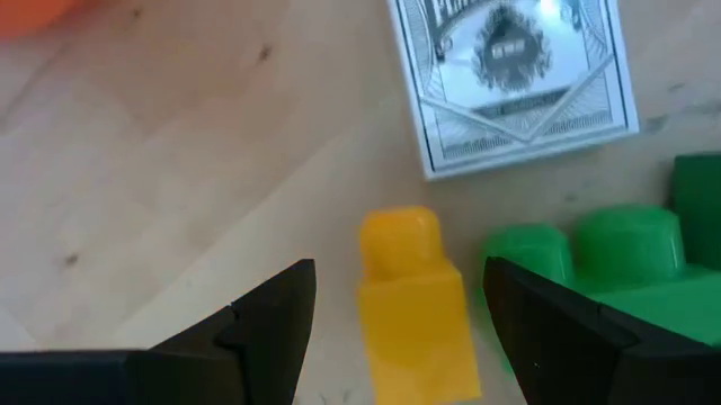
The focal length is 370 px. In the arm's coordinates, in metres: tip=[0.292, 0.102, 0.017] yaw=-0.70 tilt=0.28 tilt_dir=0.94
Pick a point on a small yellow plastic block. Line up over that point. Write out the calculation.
Small yellow plastic block: pixel (411, 304)
Where the gripper would land: (397, 269)
Error right in the picture ~ 0.004 m
Error up in the picture ~ -0.007 m
Picture right, in the arm's axes = (cos(yaw), sin(yaw)) = (cos(-0.70), sin(-0.70)) = (0.765, -0.644)
Picture up, in the arm's axes = (-sin(yaw), cos(yaw)) = (0.644, 0.765)
Move = error right * picture right + error up * picture up = 0.004 * (0.765, -0.644) + (-0.007) * (0.644, 0.765) = (-0.001, -0.008) m
Target = tip + move = (0.292, 0.102) + (-0.001, -0.008) = (0.291, 0.094) m
Distance to move = sqrt((-0.001)**2 + (-0.008)**2) = 0.008 m
Already lined up (within 0.02 m)? 0.008 < 0.02, so yes
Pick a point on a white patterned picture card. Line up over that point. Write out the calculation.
White patterned picture card: pixel (517, 77)
Where the gripper would land: (397, 269)
Error right in the picture ~ 0.036 m
Error up in the picture ~ 0.058 m
Picture right, in the arm's axes = (cos(yaw), sin(yaw)) = (cos(-0.70), sin(-0.70)) = (0.765, -0.644)
Picture up, in the arm's axes = (-sin(yaw), cos(yaw)) = (0.644, 0.765)
Move = error right * picture right + error up * picture up = 0.036 * (0.765, -0.644) + 0.058 * (0.644, 0.765) = (0.065, 0.021) m
Target = tip + move = (0.292, 0.102) + (0.065, 0.021) = (0.357, 0.123) m
Distance to move = sqrt(0.065**2 + 0.021**2) = 0.068 m
Already lined up (within 0.02 m)? 0.068 >= 0.02, so no
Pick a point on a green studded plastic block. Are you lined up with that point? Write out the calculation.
Green studded plastic block: pixel (610, 253)
Where the gripper would land: (397, 269)
Error right in the picture ~ 0.064 m
Error up in the picture ~ 0.004 m
Picture right, in the arm's axes = (cos(yaw), sin(yaw)) = (cos(-0.70), sin(-0.70)) = (0.765, -0.644)
Picture up, in the arm's axes = (-sin(yaw), cos(yaw)) = (0.644, 0.765)
Move = error right * picture right + error up * picture up = 0.064 * (0.765, -0.644) + 0.004 * (0.644, 0.765) = (0.052, -0.038) m
Target = tip + move = (0.292, 0.102) + (0.052, -0.038) = (0.344, 0.064) m
Distance to move = sqrt(0.052**2 + (-0.038)**2) = 0.064 m
Lined up (within 0.02 m)? 0.064 >= 0.02, so no
